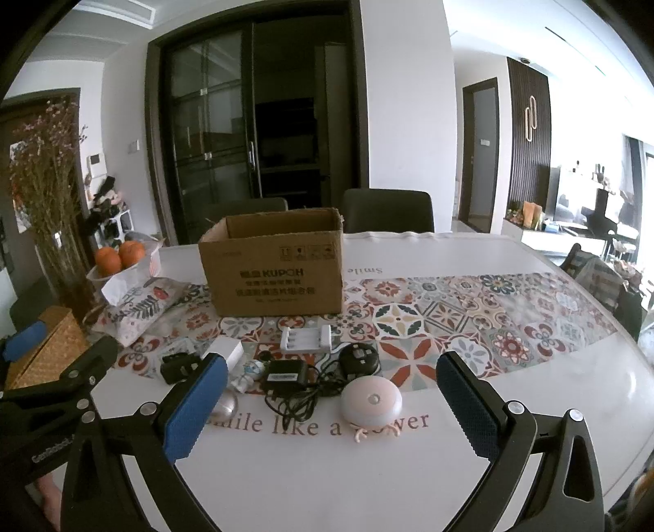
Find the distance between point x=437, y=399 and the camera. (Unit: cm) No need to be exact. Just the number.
27

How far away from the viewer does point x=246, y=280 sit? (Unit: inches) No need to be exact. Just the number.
15

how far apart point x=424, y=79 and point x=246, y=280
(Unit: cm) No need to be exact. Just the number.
161

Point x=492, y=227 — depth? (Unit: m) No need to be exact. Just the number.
2.57

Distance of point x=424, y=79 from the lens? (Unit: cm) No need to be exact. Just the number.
110

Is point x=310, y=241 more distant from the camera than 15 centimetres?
Yes

